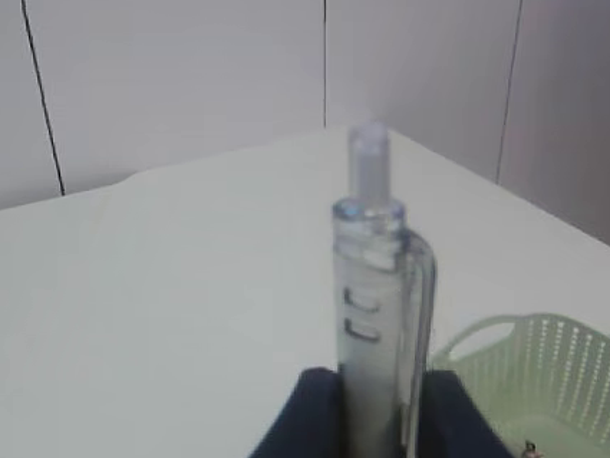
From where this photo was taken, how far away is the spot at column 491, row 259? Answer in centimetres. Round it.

Roughly 78 cm from the viewpoint.

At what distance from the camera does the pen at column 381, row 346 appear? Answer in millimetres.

Depth: 100 mm.

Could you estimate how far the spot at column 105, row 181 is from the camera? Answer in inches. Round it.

The camera is 39 in from the spot at column 105, row 181.

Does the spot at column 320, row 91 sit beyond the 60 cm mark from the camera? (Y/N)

Y.

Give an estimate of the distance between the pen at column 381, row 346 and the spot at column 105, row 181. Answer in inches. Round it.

36 in or so.

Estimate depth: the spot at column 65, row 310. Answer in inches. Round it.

The depth is 28 in.

